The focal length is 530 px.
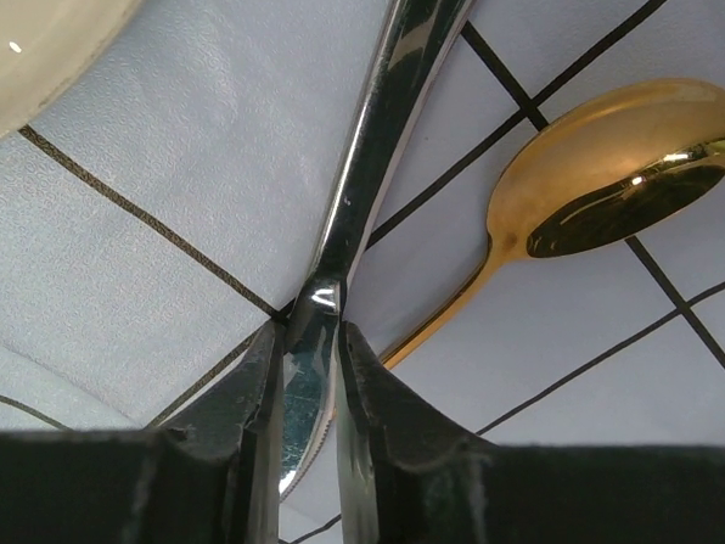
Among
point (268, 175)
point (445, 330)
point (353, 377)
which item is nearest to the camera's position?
point (353, 377)

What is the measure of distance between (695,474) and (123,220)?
0.126 m

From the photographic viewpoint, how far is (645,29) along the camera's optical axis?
116 mm

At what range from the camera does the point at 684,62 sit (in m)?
0.121

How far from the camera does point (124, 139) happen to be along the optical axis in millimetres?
116

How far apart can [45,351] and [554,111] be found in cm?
15.1

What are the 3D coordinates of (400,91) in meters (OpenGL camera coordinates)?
(0.008, 0.039, -0.114)

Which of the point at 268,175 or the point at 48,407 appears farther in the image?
the point at 48,407

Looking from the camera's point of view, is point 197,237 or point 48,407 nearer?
point 197,237

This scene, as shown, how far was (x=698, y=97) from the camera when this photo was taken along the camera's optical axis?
0.106 meters

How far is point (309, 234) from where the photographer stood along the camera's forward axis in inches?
5.29

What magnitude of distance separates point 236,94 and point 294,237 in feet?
0.126

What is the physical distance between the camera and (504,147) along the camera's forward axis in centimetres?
12.7

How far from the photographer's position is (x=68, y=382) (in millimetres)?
153

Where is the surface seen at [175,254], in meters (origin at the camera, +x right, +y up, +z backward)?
(-0.049, 0.004, -0.134)

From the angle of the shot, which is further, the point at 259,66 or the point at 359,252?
the point at 359,252

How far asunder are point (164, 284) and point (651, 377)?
15.3 cm

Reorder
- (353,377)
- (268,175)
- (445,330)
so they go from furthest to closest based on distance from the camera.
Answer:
(445,330), (268,175), (353,377)

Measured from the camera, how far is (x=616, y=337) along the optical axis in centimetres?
16.3

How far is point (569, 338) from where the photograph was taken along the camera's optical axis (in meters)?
0.162

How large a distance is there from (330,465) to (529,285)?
9.3cm

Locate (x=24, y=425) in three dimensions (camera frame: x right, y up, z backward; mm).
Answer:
(-110, -50, -161)
